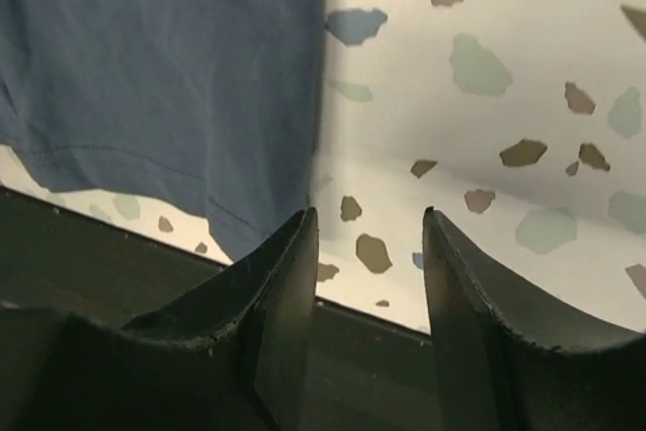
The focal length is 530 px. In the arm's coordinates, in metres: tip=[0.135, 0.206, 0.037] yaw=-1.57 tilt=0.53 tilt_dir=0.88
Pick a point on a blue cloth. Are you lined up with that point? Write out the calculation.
Blue cloth: pixel (128, 23)
Spot straight below the gripper: (407, 171)
Gap right in the picture ≈ -0.104 m
Gap up in the picture ≈ 0.037 m
Picture right, in the arm's axes = (cos(yaw), sin(yaw)) = (cos(-1.57), sin(-1.57)) = (0.001, -1.000)
Picture up, in the arm's axes = (-sin(yaw), cos(yaw)) = (1.000, 0.001)
Move = gap right · picture right + gap up · picture up = -0.104 · (0.001, -1.000) + 0.037 · (1.000, 0.001) = (0.037, 0.104) m
Goal = tip + move = (0.135, 0.206) + (0.037, 0.104) = (0.172, 0.310) m
Length of the move = √(0.037² + 0.104²) = 0.110 m
Lined up (within 0.02 m)? 0.110 ≥ 0.02, so no
